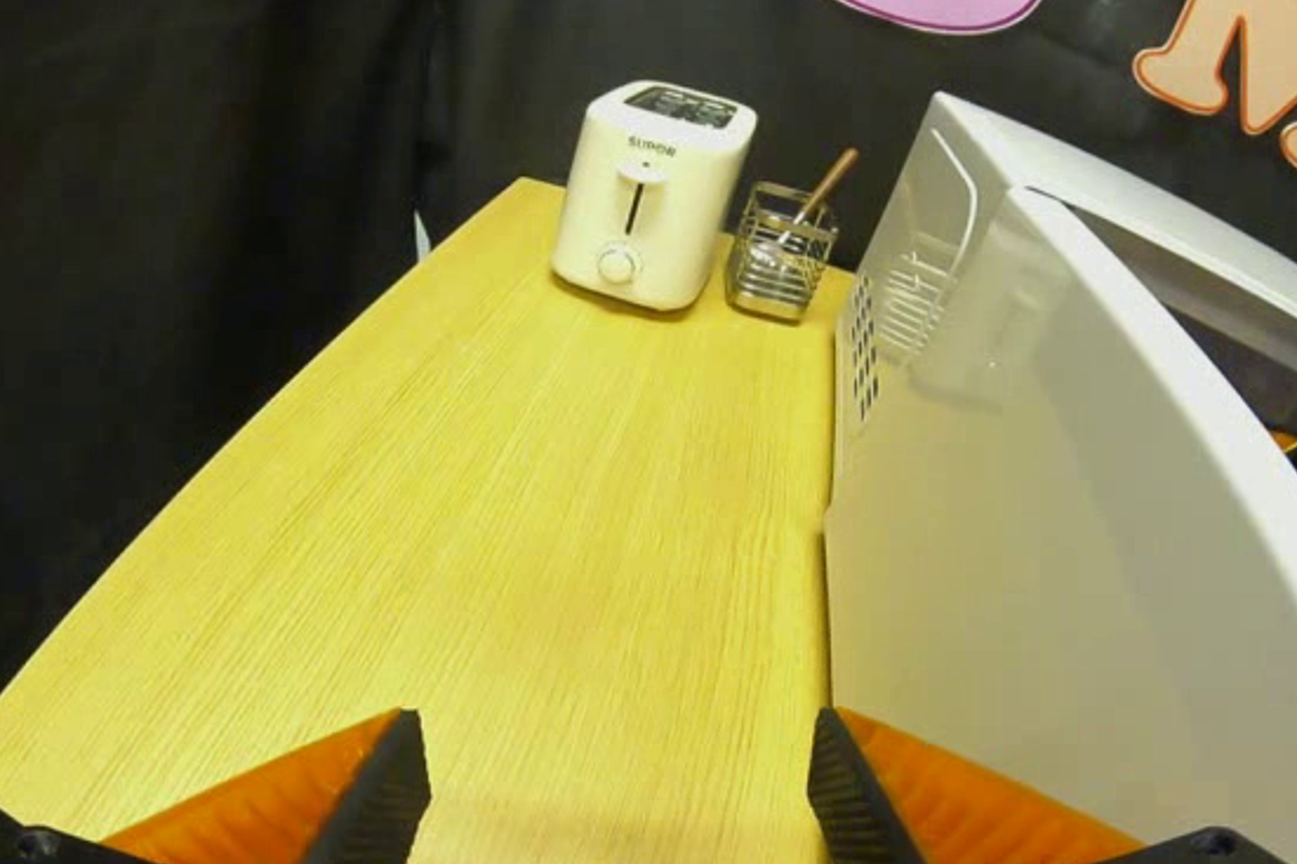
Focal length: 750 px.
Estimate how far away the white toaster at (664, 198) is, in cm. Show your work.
Real size ≈ 12.0 cm
Opposite edges: (571, 172), (725, 216)
Apparent size = √((725 − 571)² + (216 − 172)²) = 160 px
Depth = focal length × real size ÷ apparent size = 750 × 12.0 ÷ 160 = 56.2 cm
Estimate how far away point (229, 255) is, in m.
0.583
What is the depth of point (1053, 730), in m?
0.158
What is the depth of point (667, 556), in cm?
38.3
